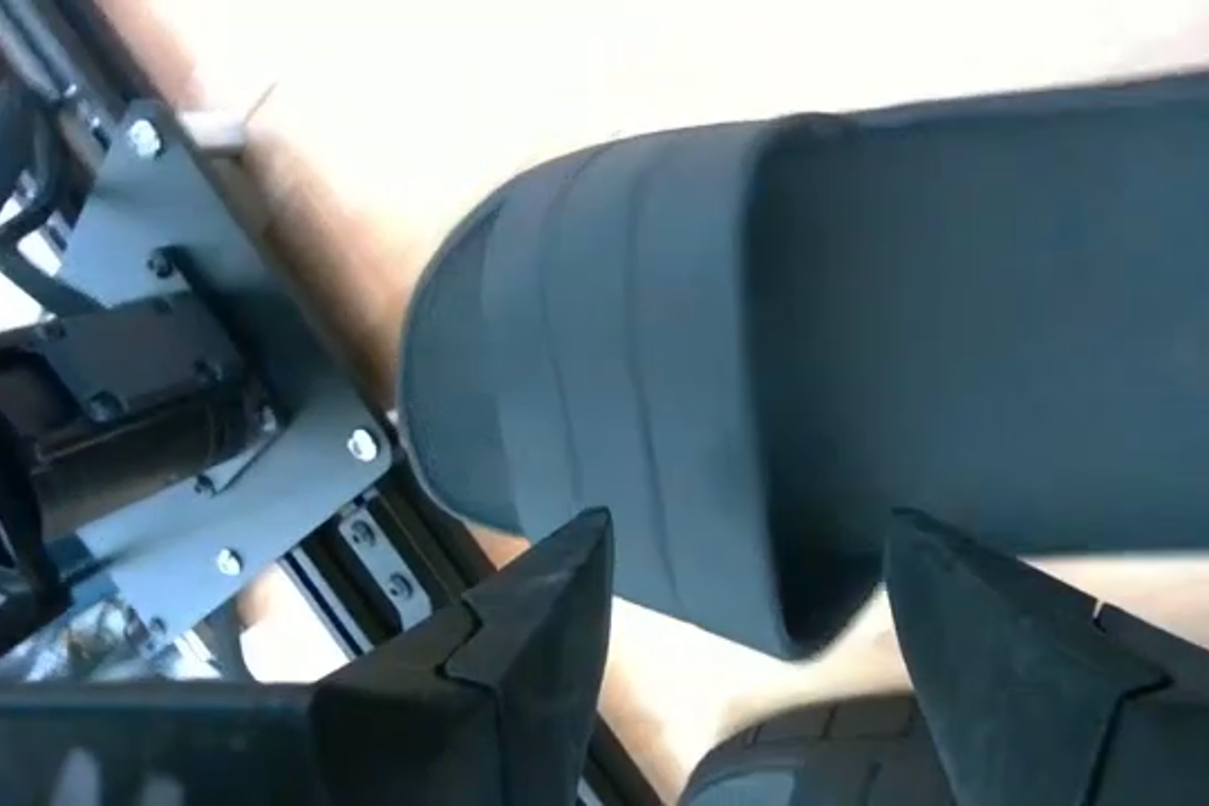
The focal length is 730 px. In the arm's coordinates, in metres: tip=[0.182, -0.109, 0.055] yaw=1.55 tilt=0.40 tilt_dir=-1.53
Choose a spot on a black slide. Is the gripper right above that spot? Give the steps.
Black slide: at (995, 312)
Spot straight below the gripper: (813, 408)
Error right in the picture ≈ 0.034 m
Error up in the picture ≈ 0.024 m
Picture right, in the arm's axes = (cos(yaw), sin(yaw)) = (cos(1.55), sin(1.55)) = (0.021, 1.000)
Picture up, in the arm's axes = (-sin(yaw), cos(yaw)) = (-1.000, 0.021)
Move = error right * picture right + error up * picture up = 0.034 * (0.021, 1.000) + 0.024 * (-1.000, 0.021) = (-0.023, 0.035) m
Target = tip + move = (0.182, -0.109) + (-0.023, 0.035) = (0.159, -0.074) m
Length of the move = sqrt((-0.023)^2 + 0.035^2) = 0.042 m
Lined up (within 0.02 m)? 0.042 >= 0.02, so no
